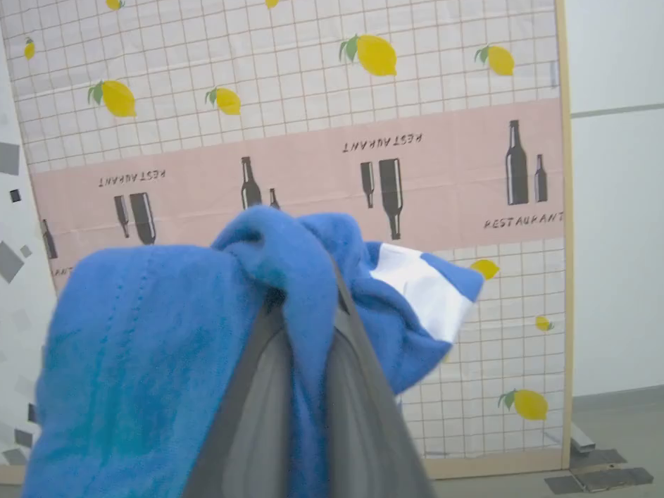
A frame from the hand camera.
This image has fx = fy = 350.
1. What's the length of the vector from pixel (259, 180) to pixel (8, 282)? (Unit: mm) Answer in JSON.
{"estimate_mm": 733}
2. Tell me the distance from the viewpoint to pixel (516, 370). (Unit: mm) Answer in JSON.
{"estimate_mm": 882}
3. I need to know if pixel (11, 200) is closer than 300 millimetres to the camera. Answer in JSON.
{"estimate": false}
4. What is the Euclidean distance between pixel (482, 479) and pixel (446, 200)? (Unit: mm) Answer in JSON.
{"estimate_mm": 742}
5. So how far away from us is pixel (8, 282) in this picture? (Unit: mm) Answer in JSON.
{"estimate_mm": 805}
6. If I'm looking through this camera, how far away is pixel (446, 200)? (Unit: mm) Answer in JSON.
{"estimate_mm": 802}
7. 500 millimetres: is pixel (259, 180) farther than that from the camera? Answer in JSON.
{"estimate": true}
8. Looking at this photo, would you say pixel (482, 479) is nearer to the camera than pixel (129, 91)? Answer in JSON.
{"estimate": false}
